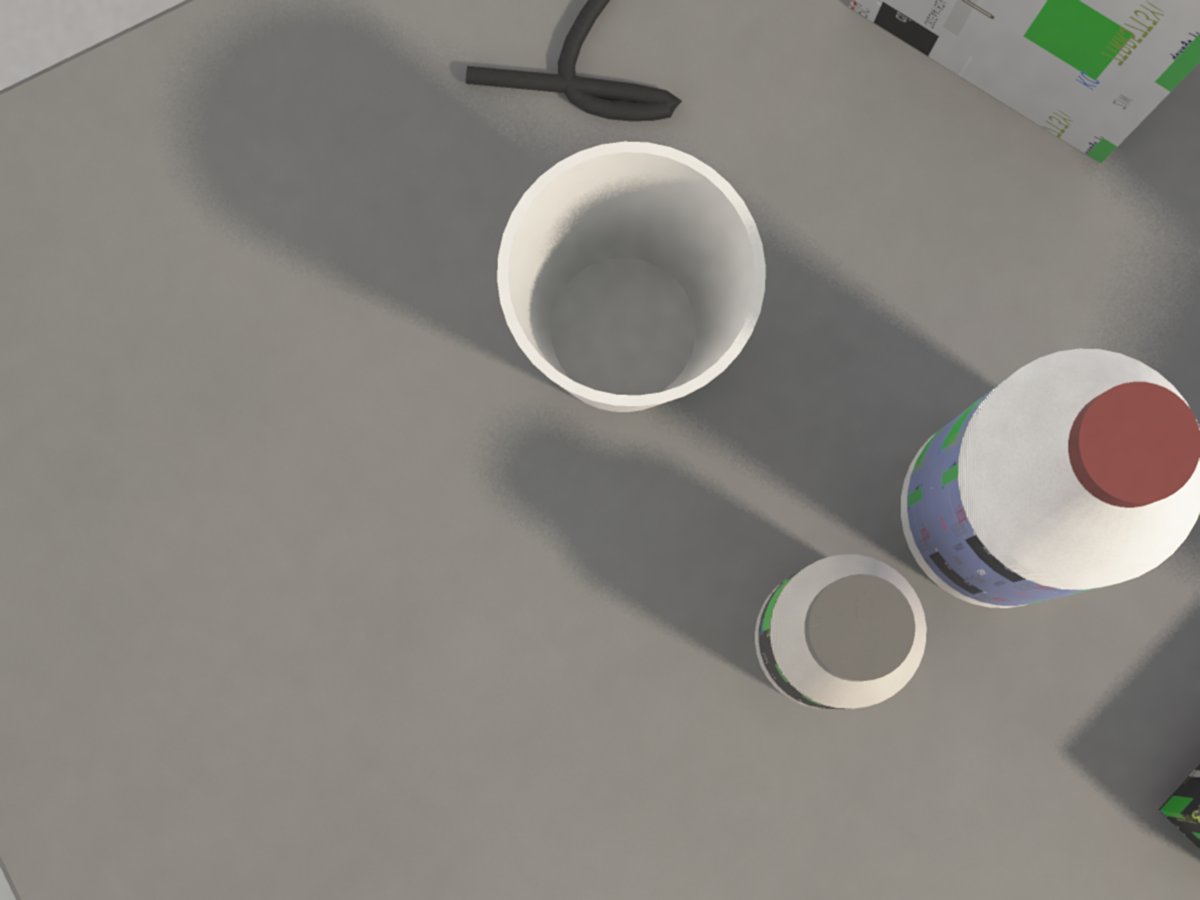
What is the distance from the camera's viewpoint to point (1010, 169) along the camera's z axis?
0.786m

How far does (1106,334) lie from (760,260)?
0.523ft

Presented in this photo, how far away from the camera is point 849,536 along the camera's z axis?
772mm

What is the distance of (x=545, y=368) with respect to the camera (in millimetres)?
672

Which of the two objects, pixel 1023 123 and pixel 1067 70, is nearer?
pixel 1067 70

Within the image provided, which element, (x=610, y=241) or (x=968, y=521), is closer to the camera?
(x=968, y=521)

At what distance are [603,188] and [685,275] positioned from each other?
0.066 metres

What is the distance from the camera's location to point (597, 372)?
0.772m

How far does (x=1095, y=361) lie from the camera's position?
2.081 feet

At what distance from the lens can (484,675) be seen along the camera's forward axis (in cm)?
76.5

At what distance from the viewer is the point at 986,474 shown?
634 millimetres

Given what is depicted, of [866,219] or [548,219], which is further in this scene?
[866,219]

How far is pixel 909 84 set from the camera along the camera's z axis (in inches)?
31.04

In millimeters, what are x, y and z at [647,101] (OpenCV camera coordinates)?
(16, -114, 782)

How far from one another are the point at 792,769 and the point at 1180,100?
25.5 cm

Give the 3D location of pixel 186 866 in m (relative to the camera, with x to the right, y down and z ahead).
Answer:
(-0.131, 0.132, 0.757)

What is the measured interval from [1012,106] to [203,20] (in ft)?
0.877
